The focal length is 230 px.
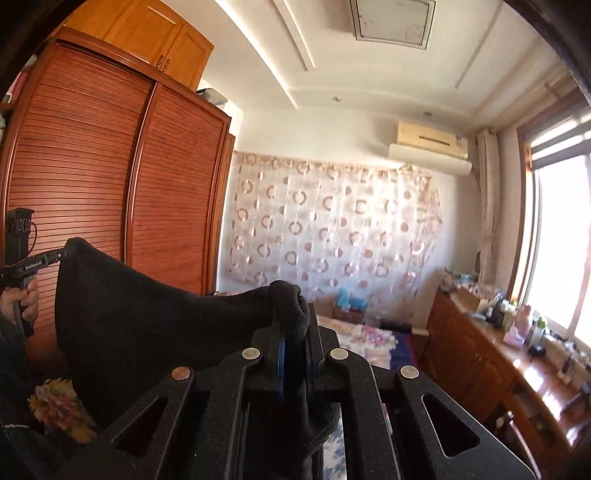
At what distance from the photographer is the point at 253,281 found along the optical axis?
2.356 metres

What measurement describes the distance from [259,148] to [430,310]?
2368mm

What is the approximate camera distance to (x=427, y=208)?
6.131 feet

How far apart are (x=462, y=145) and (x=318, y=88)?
1.490 m

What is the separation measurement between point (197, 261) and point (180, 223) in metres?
0.331

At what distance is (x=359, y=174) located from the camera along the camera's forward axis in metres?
2.010

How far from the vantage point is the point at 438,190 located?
182.6cm

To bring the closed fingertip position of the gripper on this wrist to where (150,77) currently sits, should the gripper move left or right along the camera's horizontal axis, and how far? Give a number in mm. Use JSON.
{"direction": "left", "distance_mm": 771}

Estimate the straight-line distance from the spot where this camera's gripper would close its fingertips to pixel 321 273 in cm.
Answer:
208.0

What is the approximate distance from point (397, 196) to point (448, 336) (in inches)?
50.93

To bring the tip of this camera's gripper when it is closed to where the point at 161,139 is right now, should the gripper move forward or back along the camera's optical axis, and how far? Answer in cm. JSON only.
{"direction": "forward", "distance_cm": 87.7}

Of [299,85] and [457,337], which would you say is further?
[299,85]

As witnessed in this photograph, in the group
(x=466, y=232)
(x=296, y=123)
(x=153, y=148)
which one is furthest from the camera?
(x=296, y=123)

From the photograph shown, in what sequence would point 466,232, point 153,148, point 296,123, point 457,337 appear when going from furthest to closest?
point 296,123 → point 466,232 → point 457,337 → point 153,148

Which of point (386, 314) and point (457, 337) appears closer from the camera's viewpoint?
point (457, 337)

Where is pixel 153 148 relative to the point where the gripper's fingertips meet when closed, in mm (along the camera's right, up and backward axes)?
(-736, 576, -835)

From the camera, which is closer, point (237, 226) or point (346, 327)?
point (346, 327)

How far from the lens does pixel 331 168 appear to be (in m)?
2.075

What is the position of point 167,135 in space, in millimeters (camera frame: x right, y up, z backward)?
(-706, 653, -1038)

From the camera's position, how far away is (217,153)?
153.8 cm

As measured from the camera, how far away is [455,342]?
1227 millimetres

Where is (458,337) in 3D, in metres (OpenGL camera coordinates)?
(1.126, -0.587, -1.207)

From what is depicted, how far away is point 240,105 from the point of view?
2.225m

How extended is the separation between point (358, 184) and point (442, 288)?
1.216 meters

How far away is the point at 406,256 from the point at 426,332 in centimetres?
74.3

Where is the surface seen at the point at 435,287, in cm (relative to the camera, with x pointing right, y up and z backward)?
(135.0, -33.8, -188.6)

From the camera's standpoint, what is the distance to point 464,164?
5.174 feet
